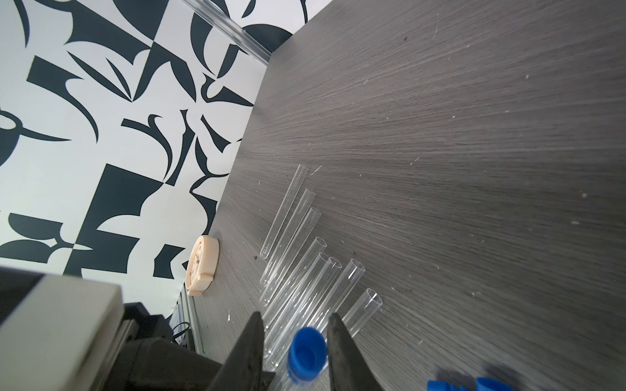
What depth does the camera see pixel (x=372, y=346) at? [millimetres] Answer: 181 mm
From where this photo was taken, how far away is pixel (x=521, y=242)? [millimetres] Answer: 128 mm
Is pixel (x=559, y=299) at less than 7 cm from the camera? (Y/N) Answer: N
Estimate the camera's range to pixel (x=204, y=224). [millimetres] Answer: 712 mm
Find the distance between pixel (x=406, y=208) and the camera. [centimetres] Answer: 19.2 cm
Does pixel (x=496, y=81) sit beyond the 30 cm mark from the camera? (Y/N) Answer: N
